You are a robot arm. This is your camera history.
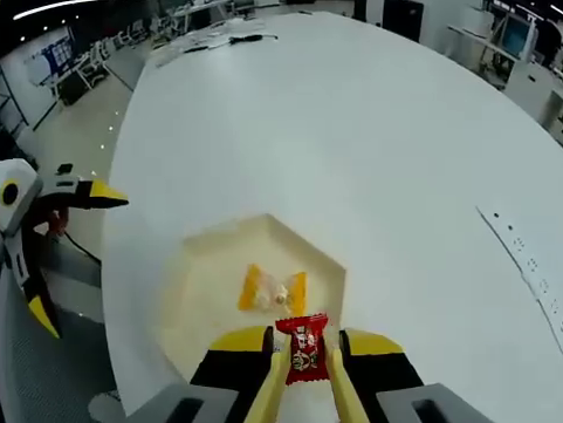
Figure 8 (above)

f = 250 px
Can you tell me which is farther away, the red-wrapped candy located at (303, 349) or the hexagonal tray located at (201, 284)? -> the hexagonal tray
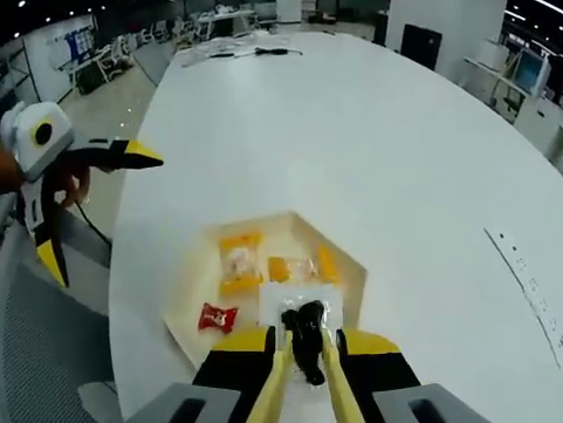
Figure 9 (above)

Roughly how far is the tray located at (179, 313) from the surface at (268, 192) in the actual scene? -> 0.215 meters
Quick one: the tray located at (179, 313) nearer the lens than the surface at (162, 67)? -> yep
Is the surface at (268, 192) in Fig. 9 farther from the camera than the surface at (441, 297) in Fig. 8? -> yep
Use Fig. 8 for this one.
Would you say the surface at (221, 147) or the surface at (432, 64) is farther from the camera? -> the surface at (432, 64)
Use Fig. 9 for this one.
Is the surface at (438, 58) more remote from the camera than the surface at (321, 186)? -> yep
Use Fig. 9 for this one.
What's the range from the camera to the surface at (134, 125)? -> 2.426 meters
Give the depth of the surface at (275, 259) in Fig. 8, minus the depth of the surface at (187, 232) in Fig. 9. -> -0.044 meters
